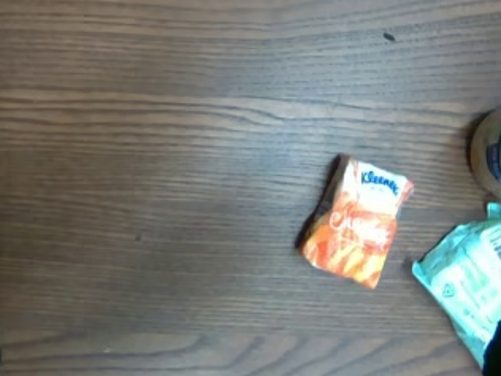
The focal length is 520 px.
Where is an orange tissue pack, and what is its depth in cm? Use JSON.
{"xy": [354, 221], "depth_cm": 32.5}
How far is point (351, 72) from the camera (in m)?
0.356
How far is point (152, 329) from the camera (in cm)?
35.3
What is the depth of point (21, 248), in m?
0.348
